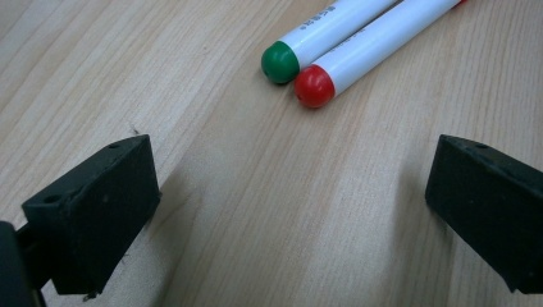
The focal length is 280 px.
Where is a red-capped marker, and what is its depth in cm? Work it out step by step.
Pixel: (315, 87)
Opposite edges: (364, 27), (386, 57)
Span in the image = sqrt((386 - 364)^2 + (57 - 27)^2) = 37 px
True span: about 1.4 cm
Distance = focal length * true span / span in the image = 280 * 1.4 / 37 = 10.6 cm
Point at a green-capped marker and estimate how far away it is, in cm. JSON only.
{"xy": [279, 62], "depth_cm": 10.2}
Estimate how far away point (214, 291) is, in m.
0.08
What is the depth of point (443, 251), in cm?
8.9
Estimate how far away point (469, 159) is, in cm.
6.8
